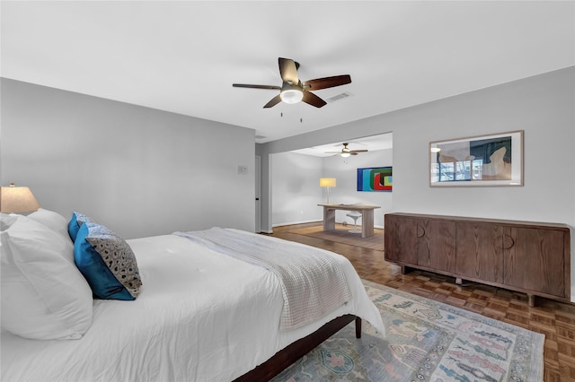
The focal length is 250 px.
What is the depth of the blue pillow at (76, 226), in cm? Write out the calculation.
Edge pixels: (87, 216), (70, 238)
Physical size: about 20.3 cm
Size in pixels = sqrt((87 - 70)^2 + (238 - 216)^2) = 28 px
Distance = focal length * physical size / size in pixels = 250 * 20.3 / 28 = 181.2 cm
